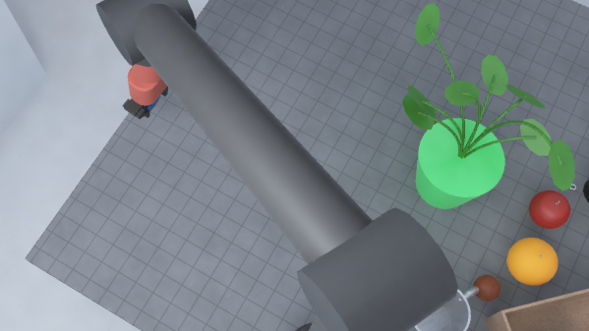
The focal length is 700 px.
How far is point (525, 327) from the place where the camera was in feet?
3.504

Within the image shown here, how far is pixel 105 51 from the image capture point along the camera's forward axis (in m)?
2.109

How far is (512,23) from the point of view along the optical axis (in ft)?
4.157

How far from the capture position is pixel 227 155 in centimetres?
62.8

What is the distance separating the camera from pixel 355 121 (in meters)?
1.183

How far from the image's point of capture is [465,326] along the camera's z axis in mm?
972

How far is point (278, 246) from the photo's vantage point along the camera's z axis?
109.8 centimetres

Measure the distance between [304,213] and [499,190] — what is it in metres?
0.681

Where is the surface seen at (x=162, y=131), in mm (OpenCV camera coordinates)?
(-219, -57, 1160)

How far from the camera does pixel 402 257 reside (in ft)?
1.628

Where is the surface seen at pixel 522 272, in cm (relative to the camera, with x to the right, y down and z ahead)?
(33.2, 15.6, 105.1)

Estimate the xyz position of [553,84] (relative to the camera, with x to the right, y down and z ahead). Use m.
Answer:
(0.439, -0.138, 1.225)

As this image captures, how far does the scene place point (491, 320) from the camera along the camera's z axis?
1048 mm
